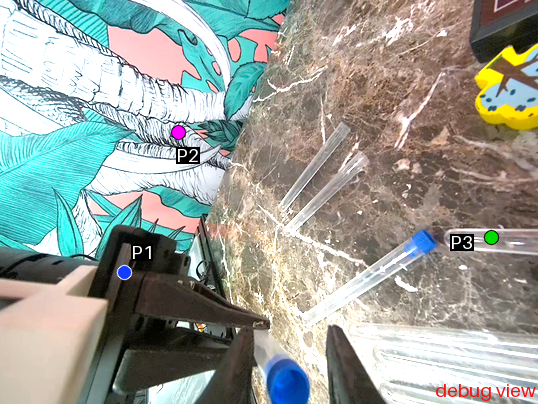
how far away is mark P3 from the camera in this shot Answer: about 13.4 cm
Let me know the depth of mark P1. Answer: about 13.8 cm
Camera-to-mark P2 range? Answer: about 62.5 cm
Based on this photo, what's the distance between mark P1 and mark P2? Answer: about 55.1 cm
